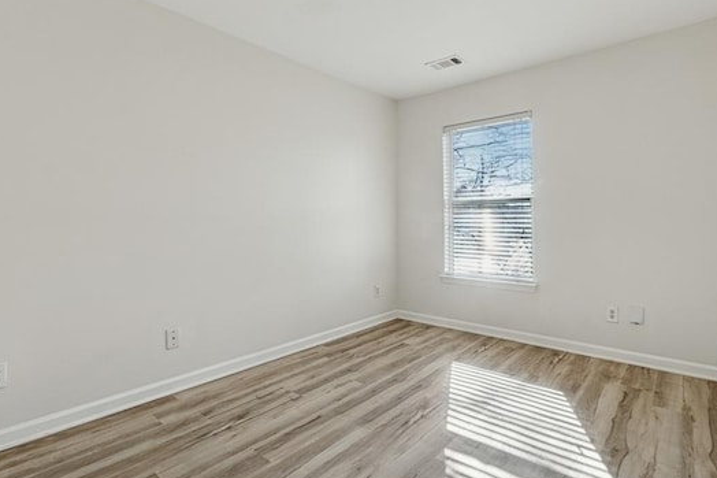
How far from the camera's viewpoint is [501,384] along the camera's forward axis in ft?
8.76

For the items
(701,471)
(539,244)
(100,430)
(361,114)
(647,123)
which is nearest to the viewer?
(701,471)

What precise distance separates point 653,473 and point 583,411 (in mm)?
572

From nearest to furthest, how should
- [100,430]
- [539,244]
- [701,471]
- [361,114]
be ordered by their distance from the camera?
1. [701,471]
2. [100,430]
3. [539,244]
4. [361,114]

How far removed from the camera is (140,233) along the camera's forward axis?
255cm

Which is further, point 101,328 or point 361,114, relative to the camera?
point 361,114

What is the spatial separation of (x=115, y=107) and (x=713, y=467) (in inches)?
140

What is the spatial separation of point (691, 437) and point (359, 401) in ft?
5.75

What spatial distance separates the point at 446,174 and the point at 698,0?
233 cm

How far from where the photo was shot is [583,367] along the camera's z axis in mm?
2884

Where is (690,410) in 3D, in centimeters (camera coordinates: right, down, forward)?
(192, 98, 219)

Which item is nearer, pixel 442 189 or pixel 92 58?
pixel 92 58

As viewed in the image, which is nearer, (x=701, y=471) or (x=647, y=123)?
(x=701, y=471)

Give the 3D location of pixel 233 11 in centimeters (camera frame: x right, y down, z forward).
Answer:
(-82, -151, 262)

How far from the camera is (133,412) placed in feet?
8.05

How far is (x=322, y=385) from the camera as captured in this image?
275 cm

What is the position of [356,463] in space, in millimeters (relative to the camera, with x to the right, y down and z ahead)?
(0, 1017, 1860)

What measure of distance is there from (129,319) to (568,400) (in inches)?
107

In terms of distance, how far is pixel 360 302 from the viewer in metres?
4.09

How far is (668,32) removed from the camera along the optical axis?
2.65 metres

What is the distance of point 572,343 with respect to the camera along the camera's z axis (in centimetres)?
324

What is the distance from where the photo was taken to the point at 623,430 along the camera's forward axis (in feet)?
6.59

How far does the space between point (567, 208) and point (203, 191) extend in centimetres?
288
